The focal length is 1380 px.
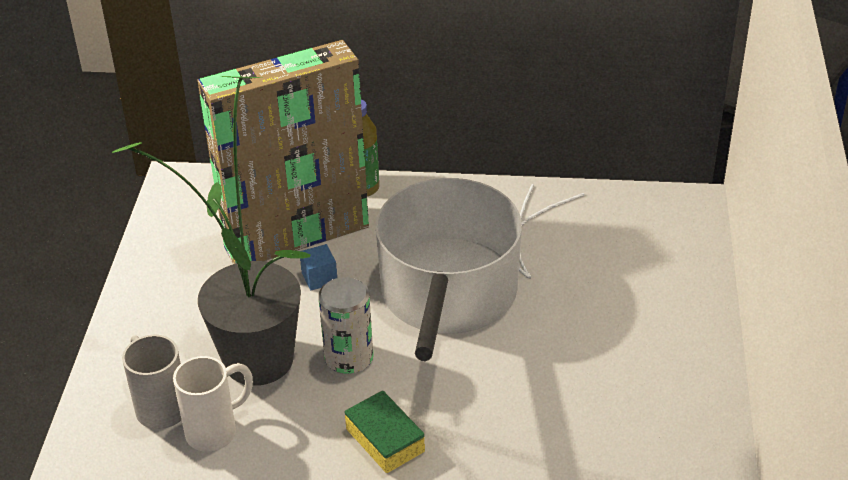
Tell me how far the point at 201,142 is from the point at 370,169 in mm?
518

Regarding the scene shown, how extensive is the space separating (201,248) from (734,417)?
801mm

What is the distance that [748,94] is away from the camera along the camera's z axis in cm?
191.0

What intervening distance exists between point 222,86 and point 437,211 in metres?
0.372

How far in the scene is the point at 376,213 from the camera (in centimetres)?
207.5

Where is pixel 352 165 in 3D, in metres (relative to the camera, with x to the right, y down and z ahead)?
(-0.102, -0.106, 1.962)

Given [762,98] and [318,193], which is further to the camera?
[318,193]

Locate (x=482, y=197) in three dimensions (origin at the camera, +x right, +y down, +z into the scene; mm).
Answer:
(83, -60, 1955)

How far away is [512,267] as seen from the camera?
1866 millimetres

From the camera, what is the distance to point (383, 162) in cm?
246.8

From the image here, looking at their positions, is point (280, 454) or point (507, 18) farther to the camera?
point (507, 18)

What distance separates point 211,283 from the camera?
1.793 meters

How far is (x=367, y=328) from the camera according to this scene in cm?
179.2

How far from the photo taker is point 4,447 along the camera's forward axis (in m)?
2.838

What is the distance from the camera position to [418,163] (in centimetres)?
246.3

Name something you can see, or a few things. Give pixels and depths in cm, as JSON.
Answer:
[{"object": "mug", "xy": [210, 407], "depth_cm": 168.5}, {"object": "sponge", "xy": [385, 431], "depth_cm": 170.9}]

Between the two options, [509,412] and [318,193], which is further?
[318,193]

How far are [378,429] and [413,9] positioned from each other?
2.676 ft
